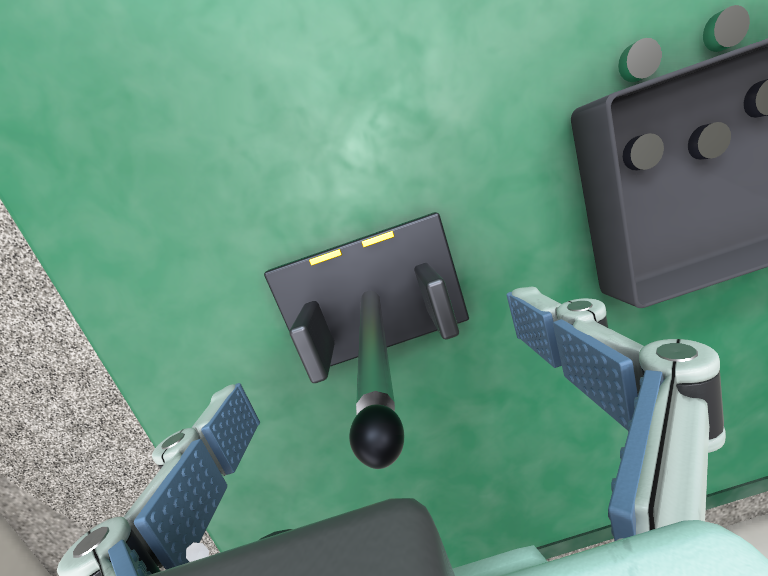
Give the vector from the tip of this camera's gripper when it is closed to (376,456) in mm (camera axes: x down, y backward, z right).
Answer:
(26, 44, -1)

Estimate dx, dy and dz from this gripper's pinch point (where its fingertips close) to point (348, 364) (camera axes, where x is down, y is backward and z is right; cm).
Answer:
(4.4, -18.8, -3.5)

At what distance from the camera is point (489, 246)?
0.33 meters

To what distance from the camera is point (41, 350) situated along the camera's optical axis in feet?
3.73

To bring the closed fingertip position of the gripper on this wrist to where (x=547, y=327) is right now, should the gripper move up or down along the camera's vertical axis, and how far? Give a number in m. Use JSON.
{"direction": "up", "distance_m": 0.020}

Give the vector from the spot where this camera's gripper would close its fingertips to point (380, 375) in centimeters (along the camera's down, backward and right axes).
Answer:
(0.7, 0.1, 0.1)

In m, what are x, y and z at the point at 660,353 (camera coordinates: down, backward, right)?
(0.017, -0.090, 0.072)

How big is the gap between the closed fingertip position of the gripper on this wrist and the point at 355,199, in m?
0.19

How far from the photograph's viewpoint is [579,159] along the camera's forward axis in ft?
1.02

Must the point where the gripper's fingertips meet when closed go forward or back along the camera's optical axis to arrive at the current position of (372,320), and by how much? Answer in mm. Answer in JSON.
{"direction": "forward", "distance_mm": 71}

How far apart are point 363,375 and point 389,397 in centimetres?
2.1

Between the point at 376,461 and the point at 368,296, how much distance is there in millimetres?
182

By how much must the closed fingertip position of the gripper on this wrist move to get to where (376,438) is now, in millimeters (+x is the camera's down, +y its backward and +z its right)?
(20, 42, -1)

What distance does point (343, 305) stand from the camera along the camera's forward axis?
1.068 ft

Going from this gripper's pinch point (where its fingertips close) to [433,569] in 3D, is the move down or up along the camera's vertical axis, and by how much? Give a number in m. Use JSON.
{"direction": "up", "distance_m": 0.016}

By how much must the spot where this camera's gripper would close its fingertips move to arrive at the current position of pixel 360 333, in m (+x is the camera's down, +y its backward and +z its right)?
(-0.005, -0.061, -0.013)

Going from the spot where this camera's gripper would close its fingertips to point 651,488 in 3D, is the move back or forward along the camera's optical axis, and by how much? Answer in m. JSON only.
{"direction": "back", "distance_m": 0.107}

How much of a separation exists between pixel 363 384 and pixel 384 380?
0.01m

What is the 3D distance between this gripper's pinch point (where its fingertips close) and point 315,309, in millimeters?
150

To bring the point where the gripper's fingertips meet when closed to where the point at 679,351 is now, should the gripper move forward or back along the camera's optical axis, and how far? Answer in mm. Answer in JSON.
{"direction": "back", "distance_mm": 80}
